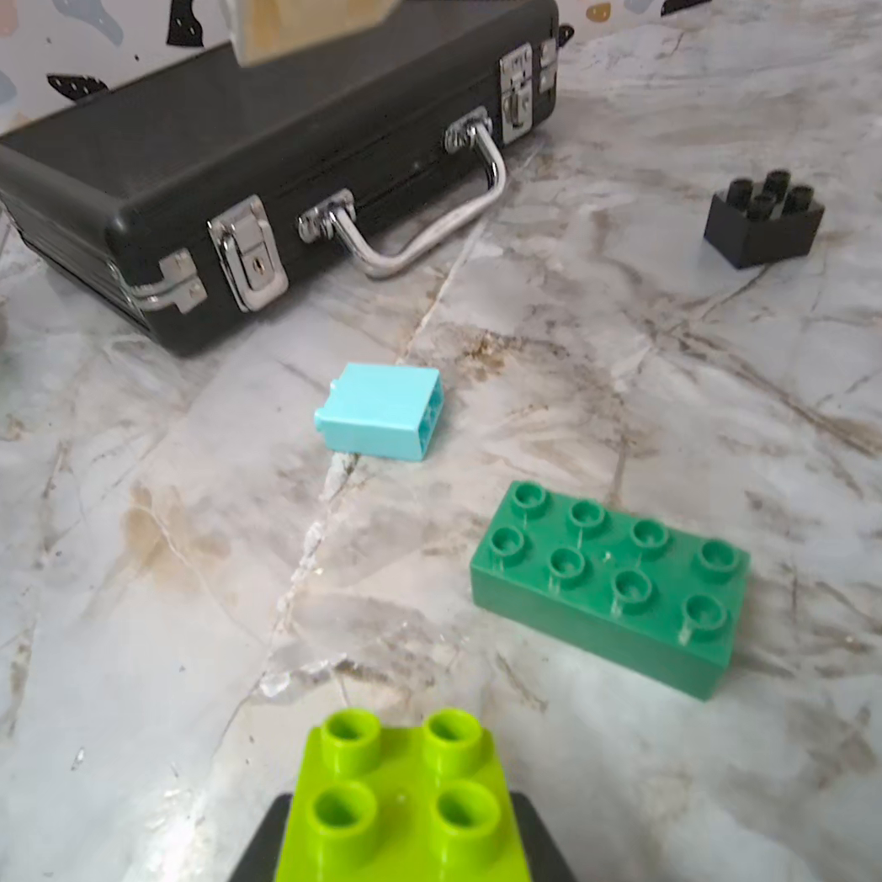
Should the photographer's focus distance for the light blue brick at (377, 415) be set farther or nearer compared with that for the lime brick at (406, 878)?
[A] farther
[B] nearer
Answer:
A
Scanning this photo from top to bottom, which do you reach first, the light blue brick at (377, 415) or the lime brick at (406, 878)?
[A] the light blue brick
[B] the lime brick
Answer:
A
